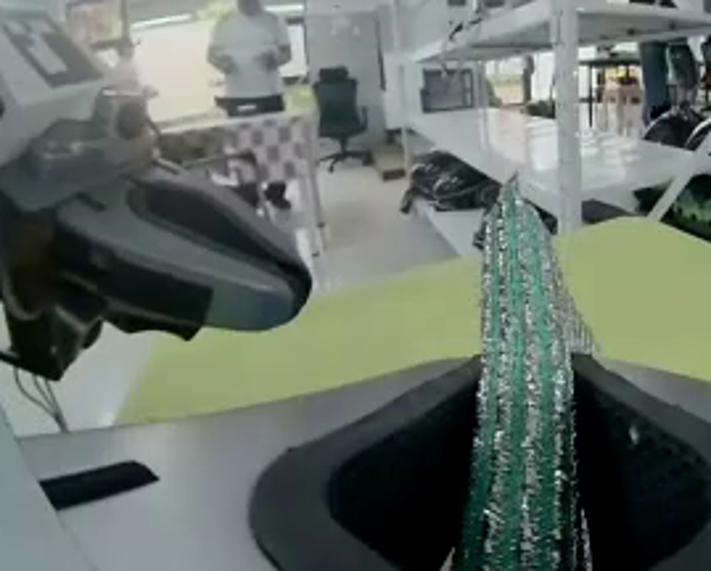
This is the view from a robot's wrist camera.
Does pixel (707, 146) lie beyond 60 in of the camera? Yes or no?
no
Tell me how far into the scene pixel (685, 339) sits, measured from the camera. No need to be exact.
26 cm
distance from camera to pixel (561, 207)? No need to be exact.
73 cm
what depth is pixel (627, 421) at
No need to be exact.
7 cm
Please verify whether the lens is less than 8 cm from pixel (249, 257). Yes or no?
no
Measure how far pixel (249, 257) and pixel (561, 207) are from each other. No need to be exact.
72 cm
